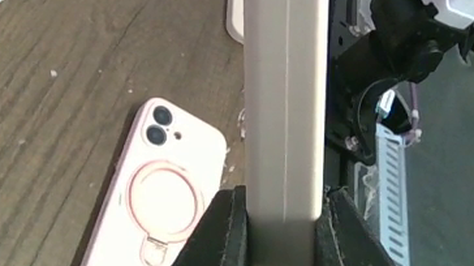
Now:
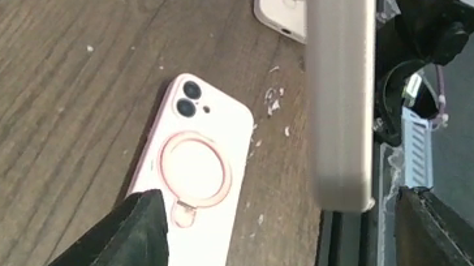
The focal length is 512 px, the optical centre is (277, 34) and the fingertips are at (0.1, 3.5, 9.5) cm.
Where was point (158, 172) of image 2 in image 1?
[126, 207]
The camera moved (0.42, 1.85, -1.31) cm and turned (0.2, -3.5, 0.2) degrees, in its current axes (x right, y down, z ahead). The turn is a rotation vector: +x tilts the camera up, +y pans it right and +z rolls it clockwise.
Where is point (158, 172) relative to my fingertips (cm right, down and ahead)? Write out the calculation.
In image 1: (126, 207)
Lens distortion: small
Corrected for the turn = (126, 207) rotated by (-0.2, 3.5, -0.2) degrees = (160, 207)
Shift in y = 207 - 172 = 35 px
Pixels from centre = 207 - 34 = 173 px
Depth = (focal length × move down - pixels from centre × move ahead) / shift = (512 × 1.85 - 173 × (-1.31)) / 35 = (947.2 - (-226.63)) / 35 = 1173.83 / 35 = 33.5 cm
Right of the camera = (x - centre x) × depth / focal length = (158 - 277) × 33.5 / 512 = -7.8 cm
Down from the camera = (y - centre y) × depth / focal length = (172 - 34) × 33.5 / 512 = 9.0 cm
From the fingertips = (right, down, depth) - fingertips = (-7.8, 9.0, 33.5) - (0.1, 3.5, 9.5) = (-7.9, 5.5, 24.0) cm
Would closing now pinch that exact spot? no
